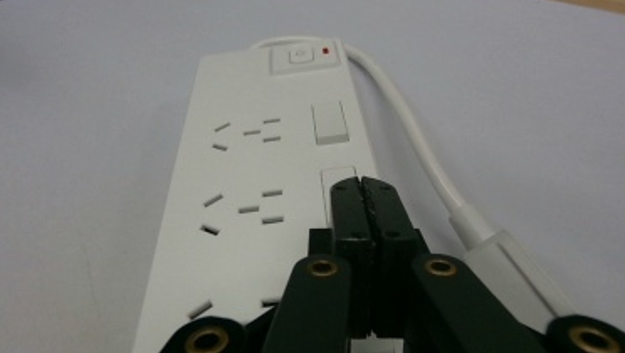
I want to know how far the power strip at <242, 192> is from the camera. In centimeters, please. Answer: Somewhere near 14.3 centimeters.
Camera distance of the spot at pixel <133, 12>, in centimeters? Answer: Estimated at 33.6 centimeters.
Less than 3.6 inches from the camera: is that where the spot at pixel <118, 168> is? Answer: no
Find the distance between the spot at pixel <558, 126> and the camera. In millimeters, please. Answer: Its depth is about 181 millimeters.
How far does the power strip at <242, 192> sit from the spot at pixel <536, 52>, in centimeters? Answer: Around 20.6 centimeters.
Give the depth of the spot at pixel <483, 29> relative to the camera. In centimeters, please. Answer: Roughly 25.2 centimeters.
